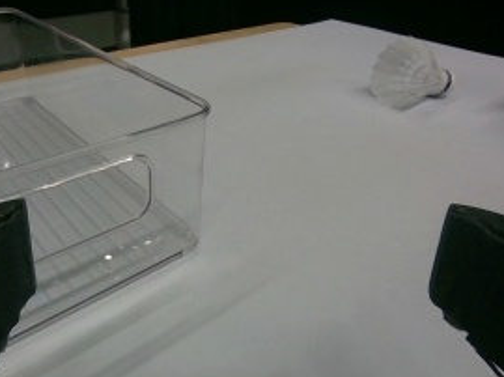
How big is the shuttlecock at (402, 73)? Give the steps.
True size: about 6.2 cm
Endpoints: (384, 50), (423, 100)
Size in the image = sqrt((423 - 384)^2 + (100 - 50)^2) = 63 px
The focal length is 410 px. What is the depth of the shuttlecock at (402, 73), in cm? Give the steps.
Distance = focal length * true size / size in the image = 410 * 6.2 / 63 = 40.3 cm
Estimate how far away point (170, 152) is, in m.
0.164
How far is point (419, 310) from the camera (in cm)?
18.8
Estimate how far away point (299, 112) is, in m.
0.362
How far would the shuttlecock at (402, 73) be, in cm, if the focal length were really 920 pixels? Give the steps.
Distance = focal length * true size / size in the image = 920 * 6.2 / 63 = 90.5 cm
